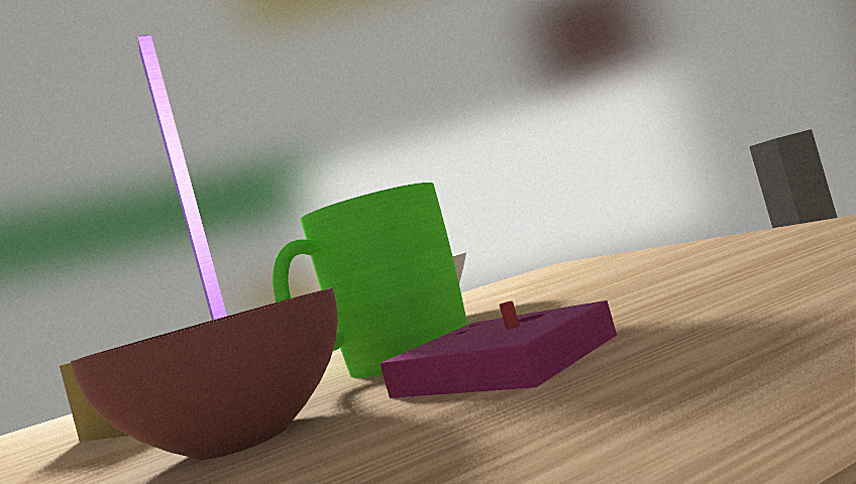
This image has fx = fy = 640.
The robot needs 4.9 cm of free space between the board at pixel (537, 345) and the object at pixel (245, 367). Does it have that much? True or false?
False.
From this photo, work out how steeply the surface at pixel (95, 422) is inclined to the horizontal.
90°.
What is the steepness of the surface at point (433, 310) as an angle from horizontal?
86°.
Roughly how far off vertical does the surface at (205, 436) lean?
48°.
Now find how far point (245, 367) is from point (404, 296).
14.6 cm.
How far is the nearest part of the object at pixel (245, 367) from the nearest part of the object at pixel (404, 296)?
1.6 cm.
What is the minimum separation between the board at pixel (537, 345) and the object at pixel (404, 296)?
2.8 cm.
